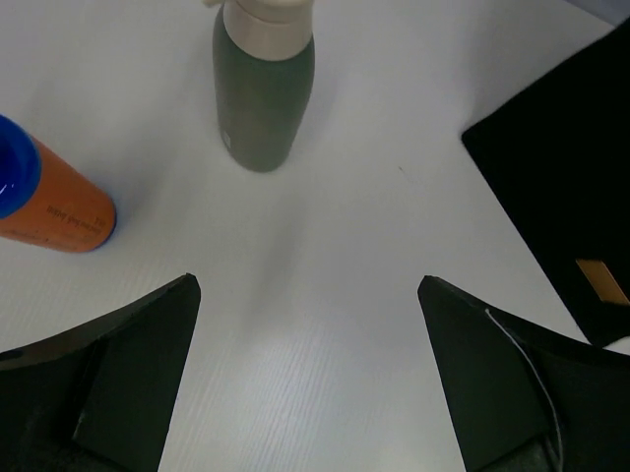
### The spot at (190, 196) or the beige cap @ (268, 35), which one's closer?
the beige cap @ (268, 35)

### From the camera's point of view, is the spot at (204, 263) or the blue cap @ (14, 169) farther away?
the spot at (204, 263)

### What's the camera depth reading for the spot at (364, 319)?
0.334 m

